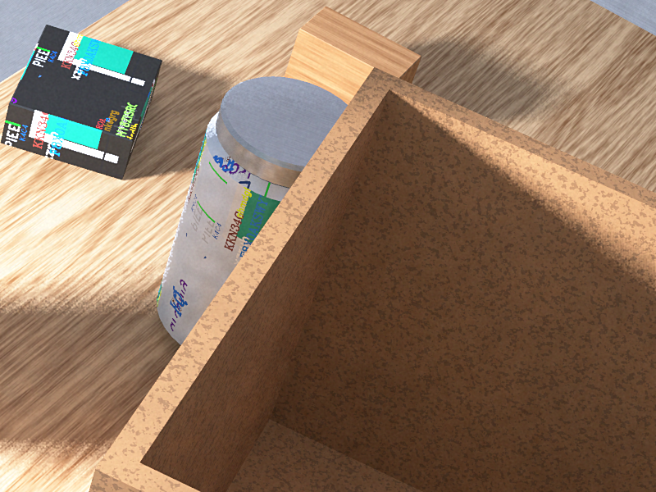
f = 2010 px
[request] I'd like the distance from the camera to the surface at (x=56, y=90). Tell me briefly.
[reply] The distance between the lens and the surface at (x=56, y=90) is 1.160 m.
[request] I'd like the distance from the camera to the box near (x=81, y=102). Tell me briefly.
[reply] The distance between the lens and the box near (x=81, y=102) is 1.158 m.
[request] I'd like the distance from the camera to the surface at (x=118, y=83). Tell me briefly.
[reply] The distance between the lens and the surface at (x=118, y=83) is 1.181 m.
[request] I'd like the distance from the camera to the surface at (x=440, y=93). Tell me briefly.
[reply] The distance between the lens and the surface at (x=440, y=93) is 1.322 m.
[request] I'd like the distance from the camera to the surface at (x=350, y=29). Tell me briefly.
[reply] The distance between the lens and the surface at (x=350, y=29) is 1.260 m.
